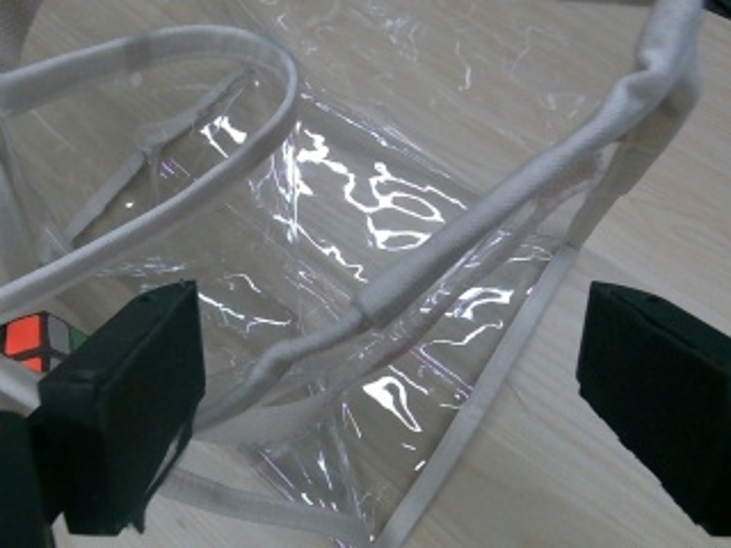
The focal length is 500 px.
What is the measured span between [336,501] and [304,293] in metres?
0.105

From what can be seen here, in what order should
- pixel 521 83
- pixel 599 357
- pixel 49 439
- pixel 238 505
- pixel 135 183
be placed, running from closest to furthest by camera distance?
pixel 49 439, pixel 599 357, pixel 238 505, pixel 135 183, pixel 521 83

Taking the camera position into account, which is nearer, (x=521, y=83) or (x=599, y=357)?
(x=599, y=357)

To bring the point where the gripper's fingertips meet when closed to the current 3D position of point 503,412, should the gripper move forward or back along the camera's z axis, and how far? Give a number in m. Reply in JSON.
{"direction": "forward", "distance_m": 0.133}

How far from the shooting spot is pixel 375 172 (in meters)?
0.300

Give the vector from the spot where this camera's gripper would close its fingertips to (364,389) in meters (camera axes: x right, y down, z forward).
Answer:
(-0.006, 0.052, 0.138)

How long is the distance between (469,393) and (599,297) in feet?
0.548

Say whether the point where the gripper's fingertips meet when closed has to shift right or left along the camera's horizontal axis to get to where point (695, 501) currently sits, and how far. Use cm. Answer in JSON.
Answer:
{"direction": "right", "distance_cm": 4.1}

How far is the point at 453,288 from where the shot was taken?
26.9 centimetres

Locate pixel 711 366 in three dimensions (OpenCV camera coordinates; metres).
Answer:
(0.046, 0.012, 0.067)

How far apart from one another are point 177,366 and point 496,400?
0.197m

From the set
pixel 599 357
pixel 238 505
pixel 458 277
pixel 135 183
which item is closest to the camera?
pixel 599 357

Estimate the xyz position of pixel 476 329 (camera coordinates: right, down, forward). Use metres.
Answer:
(0.058, 0.029, 0.261)

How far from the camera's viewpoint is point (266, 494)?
9.15 inches

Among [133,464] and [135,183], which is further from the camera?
[135,183]

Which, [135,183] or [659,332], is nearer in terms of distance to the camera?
[659,332]

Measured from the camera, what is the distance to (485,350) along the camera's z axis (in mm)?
257

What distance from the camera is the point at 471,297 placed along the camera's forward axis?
0.268 meters

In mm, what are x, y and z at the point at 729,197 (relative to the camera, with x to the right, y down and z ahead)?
(211, -44, 292)

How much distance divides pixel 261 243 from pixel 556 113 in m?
0.201

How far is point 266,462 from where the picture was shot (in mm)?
238

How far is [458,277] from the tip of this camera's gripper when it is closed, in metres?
0.165

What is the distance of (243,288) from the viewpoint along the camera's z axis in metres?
0.271

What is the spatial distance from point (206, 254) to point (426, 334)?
5.13 inches

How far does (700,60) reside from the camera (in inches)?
13.12

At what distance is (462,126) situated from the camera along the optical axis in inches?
12.30

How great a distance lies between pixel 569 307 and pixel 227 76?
0.260 meters
